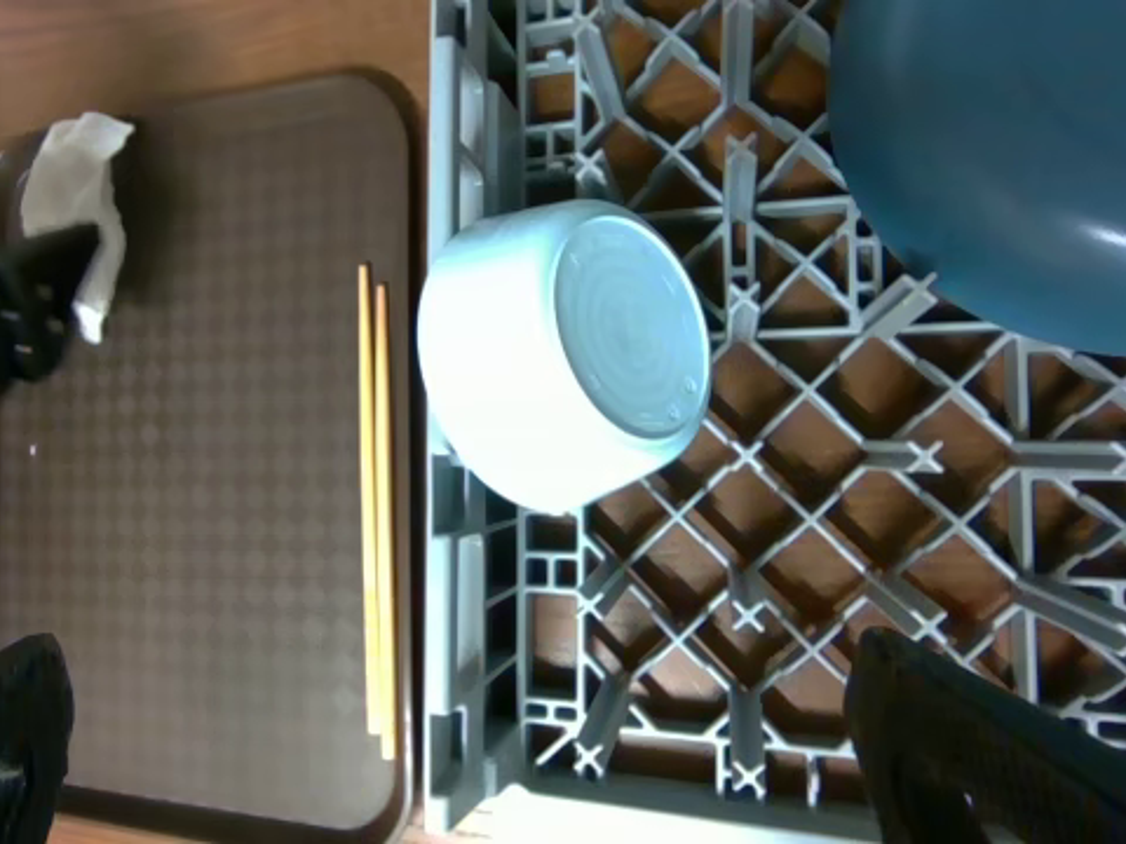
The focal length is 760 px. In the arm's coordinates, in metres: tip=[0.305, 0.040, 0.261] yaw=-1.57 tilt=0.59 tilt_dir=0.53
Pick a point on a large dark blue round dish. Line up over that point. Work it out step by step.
Large dark blue round dish: pixel (1028, 109)
Spot straight below the gripper: (654, 535)
Offset right in the picture: about 0.119 m
Offset up in the picture: about 0.136 m
Picture right, in the arm's axes = (cos(yaw), sin(yaw)) = (cos(-1.57), sin(-1.57)) = (0.001, -1.000)
Picture up, in the arm's axes = (-sin(yaw), cos(yaw)) = (1.000, 0.001)
Move = offset right * picture right + offset up * picture up = 0.119 * (0.001, -1.000) + 0.136 * (1.000, 0.001) = (0.136, -0.119) m
Goal = tip + move = (0.305, 0.040) + (0.136, -0.119) = (0.441, -0.079) m
Length of the move = sqrt(0.136^2 + (-0.119)^2) = 0.181 m
Lined up before moving (within 0.02 m)? 0.181 >= 0.02, so no
